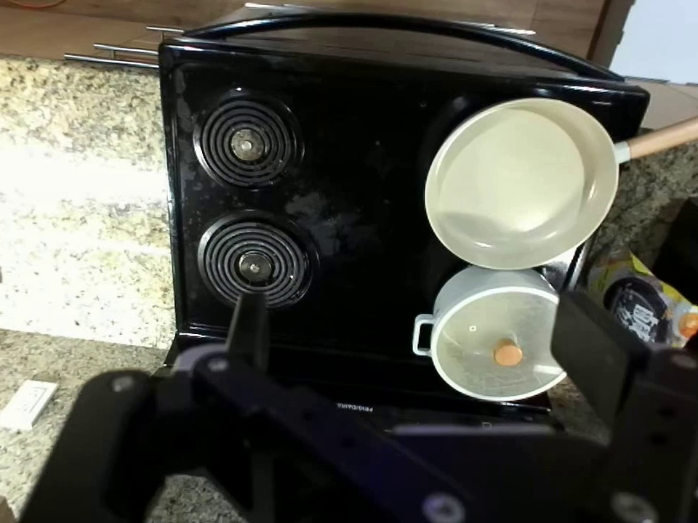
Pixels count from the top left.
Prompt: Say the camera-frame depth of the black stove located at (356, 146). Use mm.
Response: 875 mm

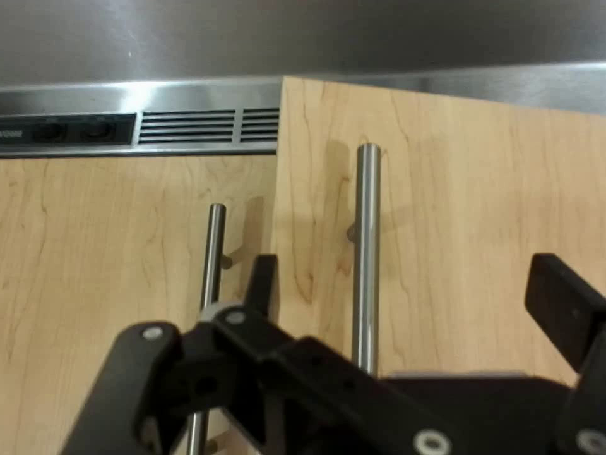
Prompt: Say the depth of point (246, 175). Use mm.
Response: 380 mm

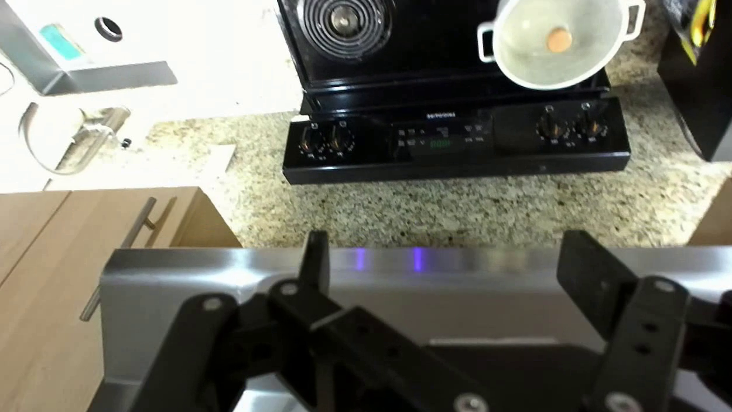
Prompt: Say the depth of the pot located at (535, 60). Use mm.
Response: 911 mm

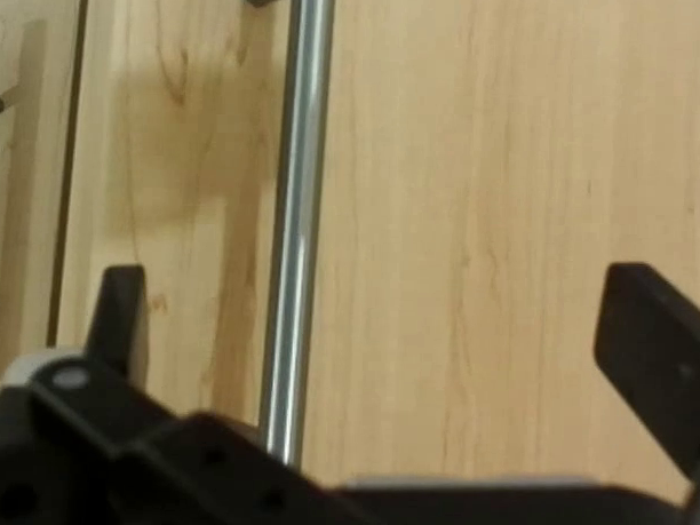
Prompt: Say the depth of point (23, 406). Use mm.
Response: 109 mm

